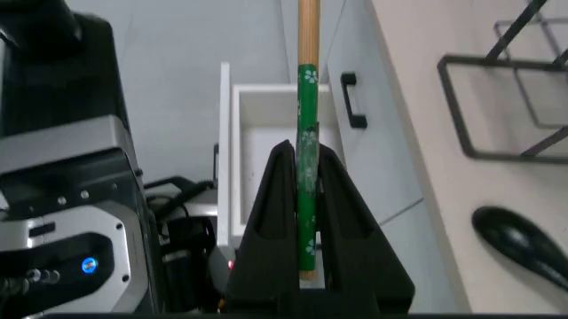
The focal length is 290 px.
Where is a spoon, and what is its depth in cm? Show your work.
Location: (524, 243)
Edges: (514, 262), (536, 226)
Size in the image = √((536 - 514)² + (262 - 226)²) = 42 px
Real size ≈ 3.0 cm
Distance from the camera = focal length · real size / size in the image = 290 · 3.0 / 42 = 20.7 cm
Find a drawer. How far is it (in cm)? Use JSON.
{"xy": [266, 93], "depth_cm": 64.7}
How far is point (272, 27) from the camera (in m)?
1.33
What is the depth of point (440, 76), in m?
0.28
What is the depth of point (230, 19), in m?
1.37
